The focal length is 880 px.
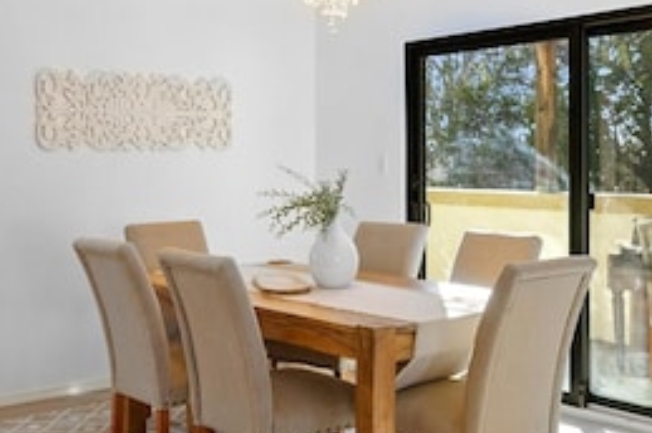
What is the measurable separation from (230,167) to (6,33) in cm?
154

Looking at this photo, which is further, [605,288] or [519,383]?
[605,288]

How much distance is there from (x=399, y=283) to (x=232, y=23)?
2480mm

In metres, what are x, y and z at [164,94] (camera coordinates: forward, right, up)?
(5.21, -0.94, 0.72)

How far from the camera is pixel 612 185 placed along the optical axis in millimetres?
4290

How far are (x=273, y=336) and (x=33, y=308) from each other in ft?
7.14

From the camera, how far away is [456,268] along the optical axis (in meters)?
4.06

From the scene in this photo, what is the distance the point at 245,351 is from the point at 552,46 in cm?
258

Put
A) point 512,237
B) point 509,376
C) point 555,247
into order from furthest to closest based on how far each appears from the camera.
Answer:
point 555,247 → point 512,237 → point 509,376

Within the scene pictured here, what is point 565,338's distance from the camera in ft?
9.54

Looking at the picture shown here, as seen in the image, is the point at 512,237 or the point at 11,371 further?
the point at 11,371

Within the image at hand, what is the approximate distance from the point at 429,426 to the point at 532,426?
357 mm

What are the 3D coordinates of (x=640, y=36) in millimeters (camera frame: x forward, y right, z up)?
(4115, 1500, 857)

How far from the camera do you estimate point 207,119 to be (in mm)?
5409

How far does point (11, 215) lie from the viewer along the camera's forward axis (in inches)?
184

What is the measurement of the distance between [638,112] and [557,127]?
496 millimetres

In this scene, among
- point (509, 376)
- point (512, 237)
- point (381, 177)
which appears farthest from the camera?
point (381, 177)

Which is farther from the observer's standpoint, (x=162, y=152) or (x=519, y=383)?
(x=162, y=152)

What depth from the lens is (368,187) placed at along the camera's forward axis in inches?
219

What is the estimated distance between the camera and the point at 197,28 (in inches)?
211

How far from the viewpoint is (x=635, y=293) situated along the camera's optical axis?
167 inches

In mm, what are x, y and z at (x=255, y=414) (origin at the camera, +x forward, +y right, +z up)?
(2873, -223, -636)

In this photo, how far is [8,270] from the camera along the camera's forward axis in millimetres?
4685
